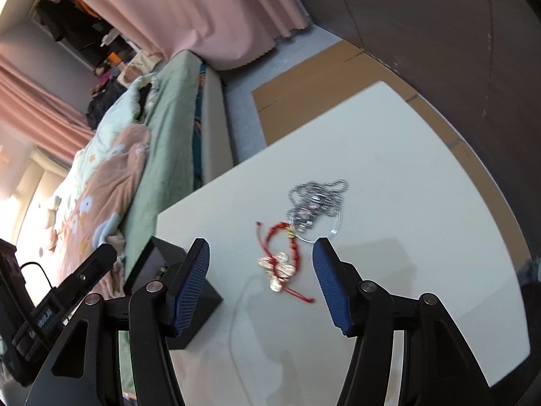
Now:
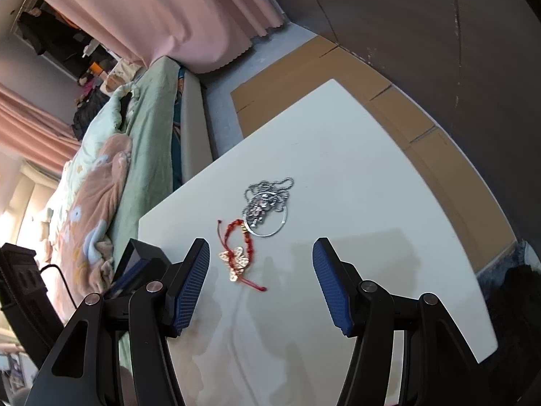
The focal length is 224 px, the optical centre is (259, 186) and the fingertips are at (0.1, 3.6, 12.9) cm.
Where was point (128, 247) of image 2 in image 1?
[148, 244]
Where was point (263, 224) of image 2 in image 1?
[313, 229]
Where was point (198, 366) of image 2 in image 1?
[211, 371]
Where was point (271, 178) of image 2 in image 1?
[321, 179]
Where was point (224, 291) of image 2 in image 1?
[261, 301]
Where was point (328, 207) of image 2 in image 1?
[386, 214]
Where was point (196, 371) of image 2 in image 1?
[208, 376]
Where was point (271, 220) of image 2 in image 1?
[322, 225]
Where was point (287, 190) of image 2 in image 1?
[341, 193]
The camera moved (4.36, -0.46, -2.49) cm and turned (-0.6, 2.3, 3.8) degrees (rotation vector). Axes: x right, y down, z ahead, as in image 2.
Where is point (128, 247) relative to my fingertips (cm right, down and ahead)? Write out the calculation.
Match in image 1: (148, 244)
Lens distortion: too large to triangulate
Depth ≈ 29.3 cm
Right of the camera ≈ -20.2 cm
Down from the camera ≈ 9.2 cm
From the fingertips = (right, down, depth) − fingertips = (-20.2, 9.2, 29.3) − (0.1, 3.6, 12.9) = (-20.3, 5.6, 16.4) cm
If I closed now, would that point be between the fingertips? no
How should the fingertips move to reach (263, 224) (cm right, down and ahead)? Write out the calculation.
Match in image 1: (313, 229)
Lens distortion: small
Without the rotation = (313, 229) rotated by (0.6, -2.3, -3.8) degrees = (306, 223)
Shift in x = 306 − 263 = 43 px
Pixels from centre = 306 − 259 = 47 px
Depth = (focal length × move right − pixels from centre × move ahead) / shift = (224 × 4.36 − 47 × (-2.49)) / 43 = (976.64 − (-117.03)) / 43 = 1093.67 / 43 = 25.4 cm
Right of the camera = (x − centre x) × depth / focal length = (263 − 259) × 25.4 / 224 = 0.5 cm
Down from the camera = (y − centre y) × depth / focal length = (224 − 186) × 25.4 / 224 = 4.3 cm
From the fingertips = (right, down, depth) − fingertips = (0.5, 4.3, 25.4) − (0.1, 3.6, 12.9) = (0.4, 0.7, 12.5) cm
If I closed now, would that point be between the fingertips? no
